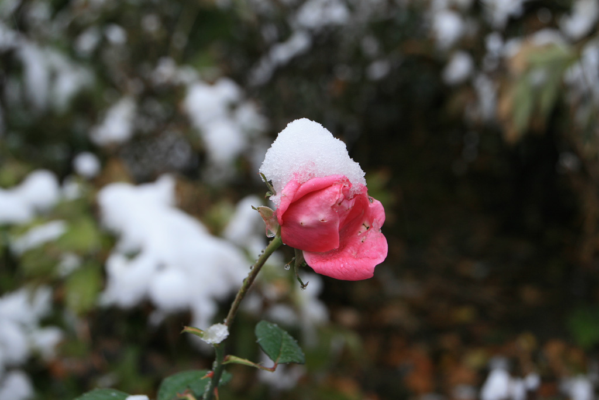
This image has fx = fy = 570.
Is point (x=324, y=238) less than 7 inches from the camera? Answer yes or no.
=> No
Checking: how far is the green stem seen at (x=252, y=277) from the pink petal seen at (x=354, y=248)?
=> ~1.9 inches
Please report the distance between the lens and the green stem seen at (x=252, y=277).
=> ~9.5 inches
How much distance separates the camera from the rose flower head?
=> ~9.6 inches
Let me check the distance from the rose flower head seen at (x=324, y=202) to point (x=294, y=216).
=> ~0.6 inches
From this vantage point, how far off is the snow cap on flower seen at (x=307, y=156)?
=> ~10.4 inches
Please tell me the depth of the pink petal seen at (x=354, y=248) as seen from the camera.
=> ~9.9 inches
